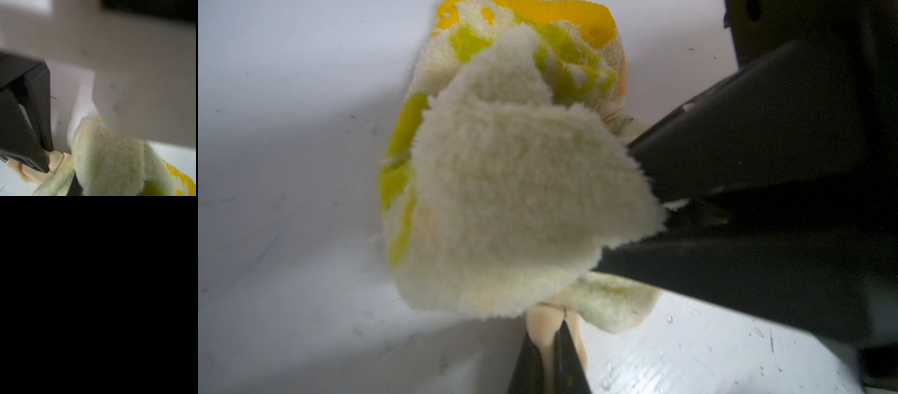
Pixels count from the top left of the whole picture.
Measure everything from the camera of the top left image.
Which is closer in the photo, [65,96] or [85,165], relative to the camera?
[85,165]

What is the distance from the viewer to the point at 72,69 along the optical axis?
143 mm

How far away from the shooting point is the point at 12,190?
0.270ft

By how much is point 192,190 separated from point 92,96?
17.7 centimetres

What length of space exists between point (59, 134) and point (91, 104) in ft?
0.164

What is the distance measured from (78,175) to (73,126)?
5.9 cm

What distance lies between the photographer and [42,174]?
8.8cm

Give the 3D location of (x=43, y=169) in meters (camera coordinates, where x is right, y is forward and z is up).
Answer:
(-0.040, 0.078, -0.048)

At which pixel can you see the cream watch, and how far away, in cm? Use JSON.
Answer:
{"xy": [55, 161], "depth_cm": 8.8}

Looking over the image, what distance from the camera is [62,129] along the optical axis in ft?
0.372

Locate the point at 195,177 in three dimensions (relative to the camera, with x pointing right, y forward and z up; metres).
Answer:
(0.139, 0.171, -0.106)

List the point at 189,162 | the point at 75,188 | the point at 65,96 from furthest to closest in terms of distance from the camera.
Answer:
the point at 189,162, the point at 65,96, the point at 75,188

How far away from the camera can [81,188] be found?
6.2 centimetres

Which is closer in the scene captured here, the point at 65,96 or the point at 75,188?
the point at 75,188

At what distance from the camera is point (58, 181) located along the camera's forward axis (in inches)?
3.07

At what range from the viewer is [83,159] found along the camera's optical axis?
6.6cm

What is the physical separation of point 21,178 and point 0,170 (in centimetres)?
1.7

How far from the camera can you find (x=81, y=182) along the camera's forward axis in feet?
0.207
